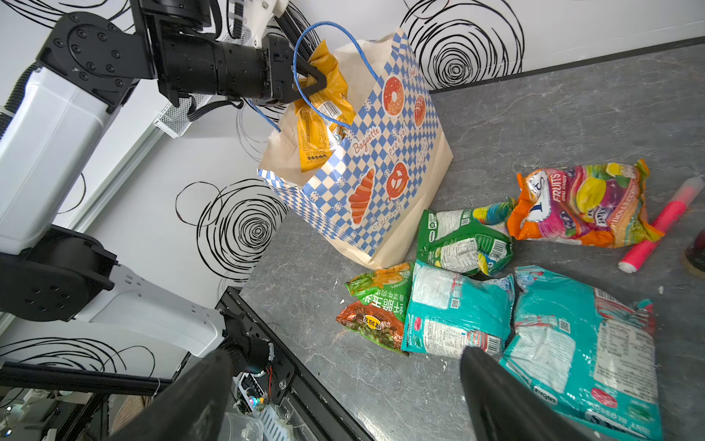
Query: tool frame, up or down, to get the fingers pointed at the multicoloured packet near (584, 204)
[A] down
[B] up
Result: [A] down
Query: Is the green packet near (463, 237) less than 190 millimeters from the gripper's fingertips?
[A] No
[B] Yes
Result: [A] No
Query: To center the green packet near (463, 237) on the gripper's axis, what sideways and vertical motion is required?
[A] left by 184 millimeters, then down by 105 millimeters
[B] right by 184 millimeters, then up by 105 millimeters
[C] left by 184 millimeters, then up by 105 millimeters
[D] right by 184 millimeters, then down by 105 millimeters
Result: [D] right by 184 millimeters, then down by 105 millimeters
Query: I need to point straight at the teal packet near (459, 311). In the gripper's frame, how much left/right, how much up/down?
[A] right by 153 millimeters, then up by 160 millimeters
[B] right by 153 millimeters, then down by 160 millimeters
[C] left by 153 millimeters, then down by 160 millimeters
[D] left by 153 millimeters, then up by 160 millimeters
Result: [B] right by 153 millimeters, then down by 160 millimeters
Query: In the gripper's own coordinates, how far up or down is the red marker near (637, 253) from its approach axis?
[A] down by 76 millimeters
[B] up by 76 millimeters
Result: [A] down by 76 millimeters
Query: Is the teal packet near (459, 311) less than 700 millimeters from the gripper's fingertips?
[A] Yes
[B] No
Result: [A] Yes
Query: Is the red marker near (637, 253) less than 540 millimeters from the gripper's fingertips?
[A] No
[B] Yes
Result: [B] Yes
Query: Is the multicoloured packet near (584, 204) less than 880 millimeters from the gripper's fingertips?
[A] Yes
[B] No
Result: [A] Yes
